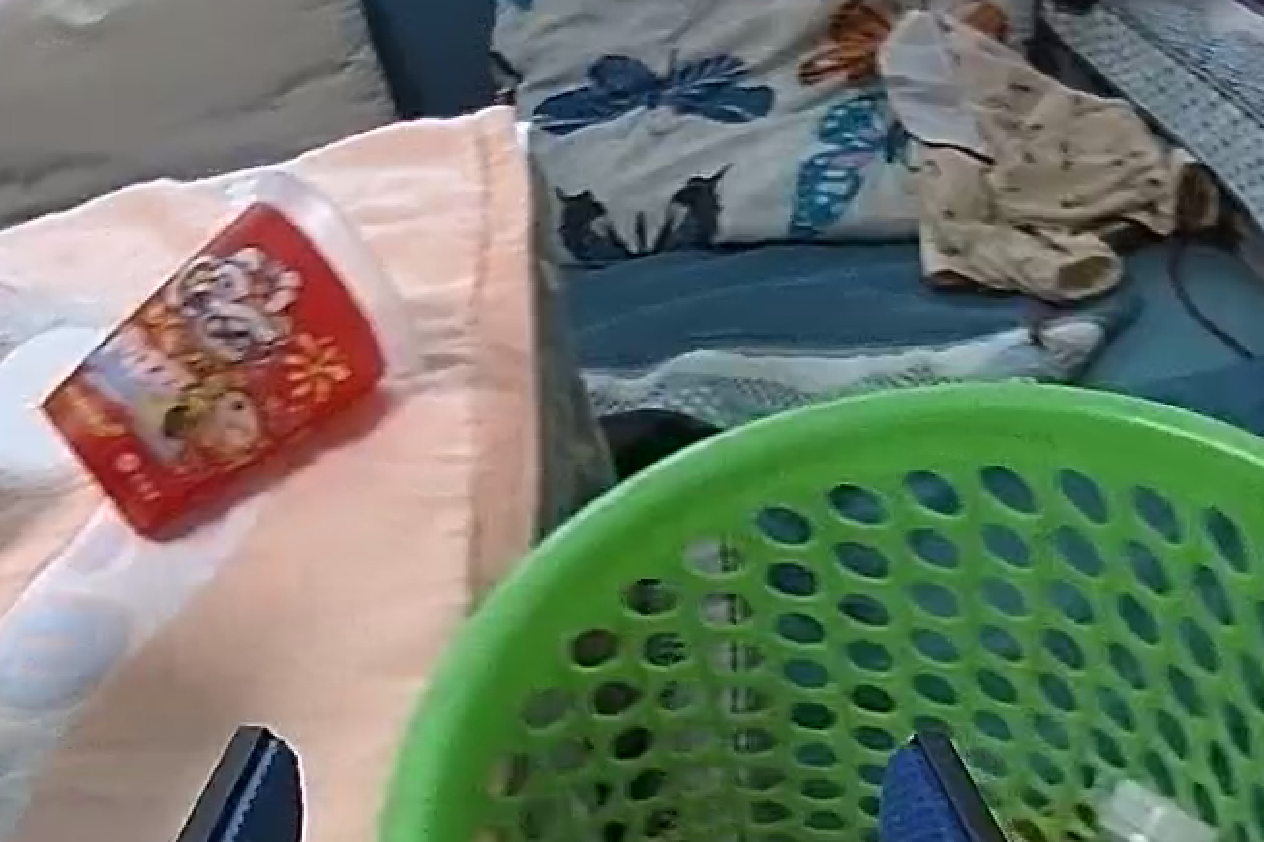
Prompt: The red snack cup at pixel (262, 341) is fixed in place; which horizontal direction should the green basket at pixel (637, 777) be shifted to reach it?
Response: Left.

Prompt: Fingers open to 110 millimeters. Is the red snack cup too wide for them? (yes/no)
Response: No.

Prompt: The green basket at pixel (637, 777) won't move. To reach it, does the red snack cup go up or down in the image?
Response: Down.

